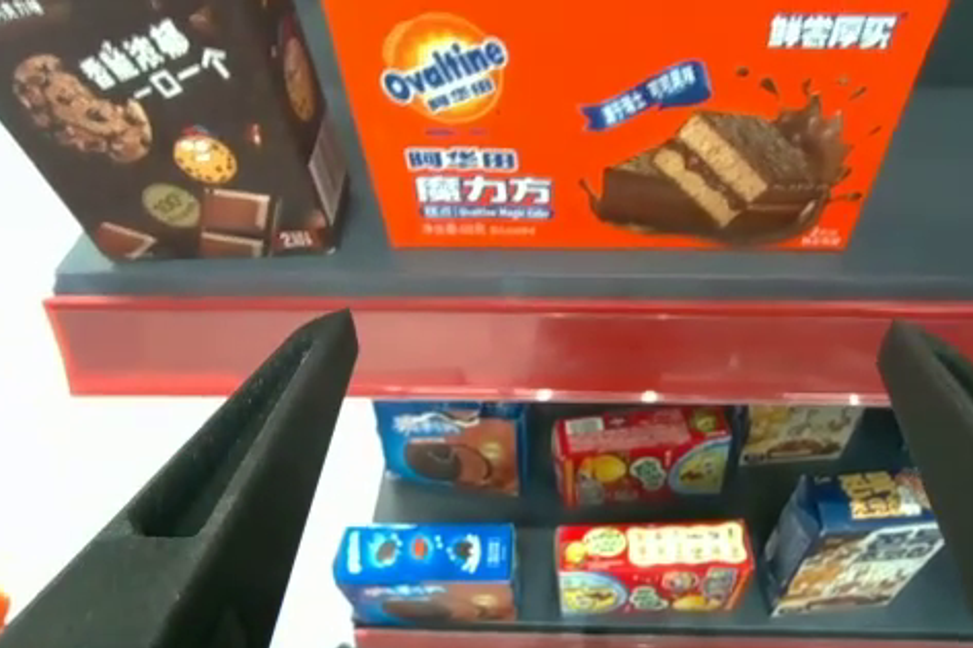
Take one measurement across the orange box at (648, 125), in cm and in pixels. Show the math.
Physical span ~ 15.7 cm
Edges: (358, 125), (895, 125)
Span in the image = 895 - 358 = 537 px
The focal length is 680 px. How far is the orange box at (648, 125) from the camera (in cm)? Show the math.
Distance = focal length * physical span / span in the image = 680 * 15.7 / 537 = 19.9 cm
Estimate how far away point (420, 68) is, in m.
0.185
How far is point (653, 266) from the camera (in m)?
0.228
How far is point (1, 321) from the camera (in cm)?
130.0
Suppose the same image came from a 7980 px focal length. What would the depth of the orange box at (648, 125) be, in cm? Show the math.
Distance = focal length * physical span / span in the image = 7980 * 15.7 / 537 = 233.3 cm
